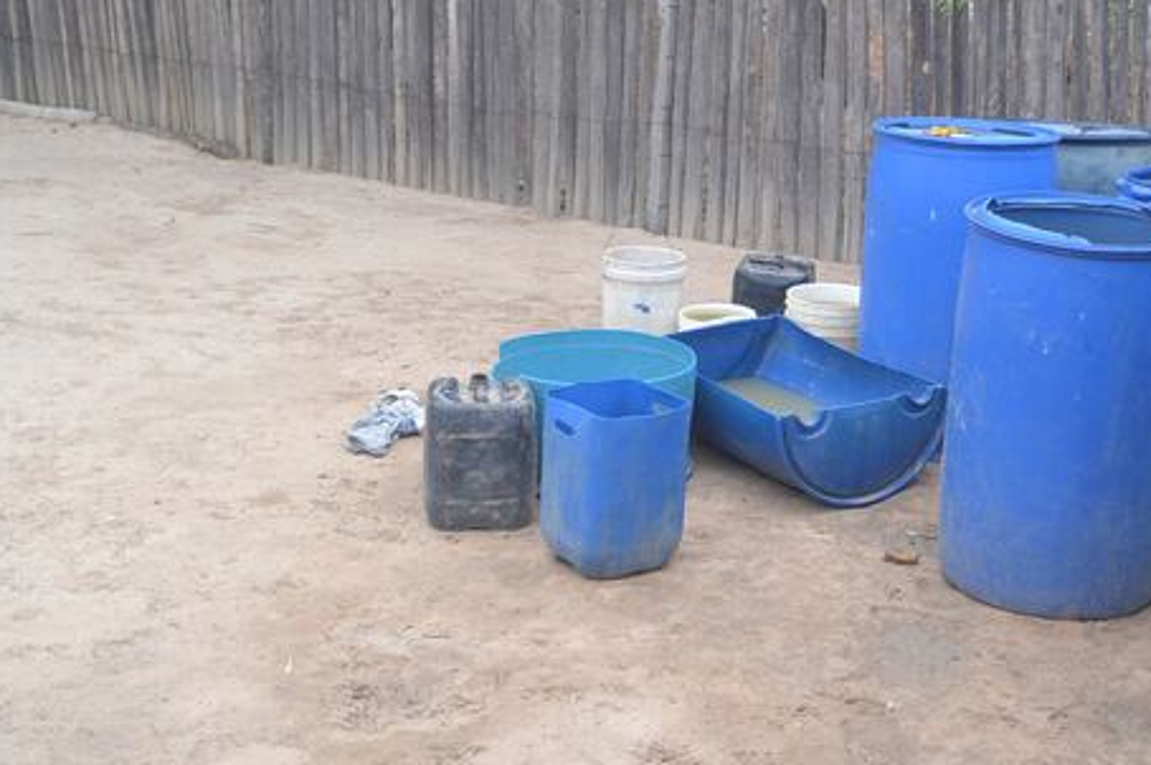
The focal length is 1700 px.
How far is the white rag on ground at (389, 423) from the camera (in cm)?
599.2
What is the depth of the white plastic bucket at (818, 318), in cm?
650.8
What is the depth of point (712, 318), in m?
6.574
